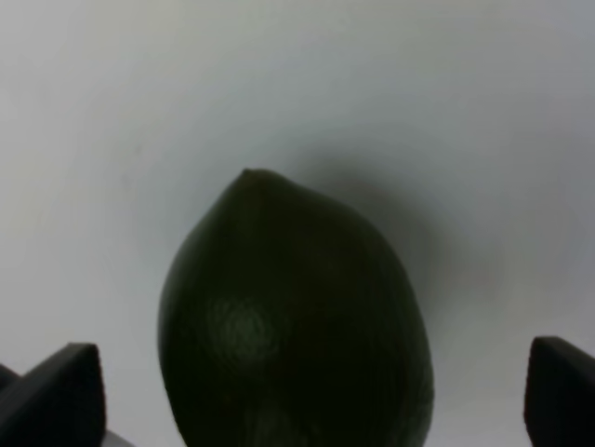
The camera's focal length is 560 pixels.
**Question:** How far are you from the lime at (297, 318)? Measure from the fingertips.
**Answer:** It's 2 centimetres.

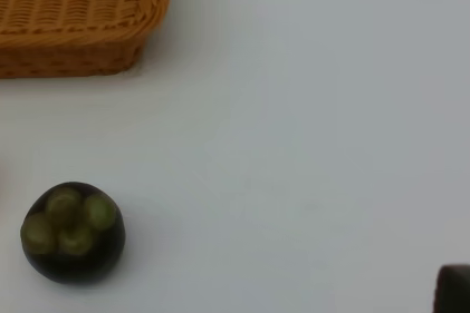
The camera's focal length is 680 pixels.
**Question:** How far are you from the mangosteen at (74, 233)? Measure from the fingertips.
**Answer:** It's 27 centimetres.

